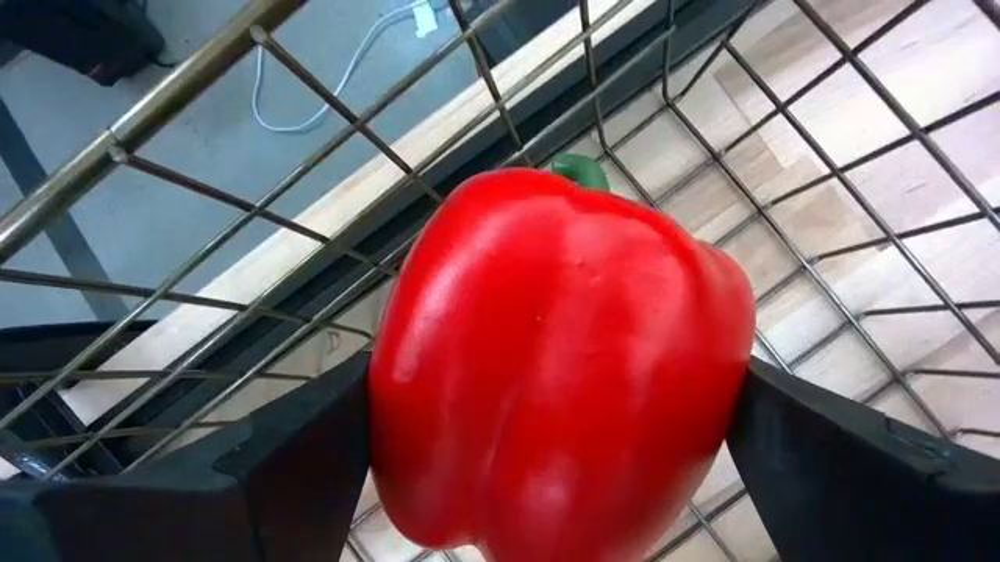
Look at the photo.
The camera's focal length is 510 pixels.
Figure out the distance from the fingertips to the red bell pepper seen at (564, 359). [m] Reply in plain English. Distance is 0.027 metres.
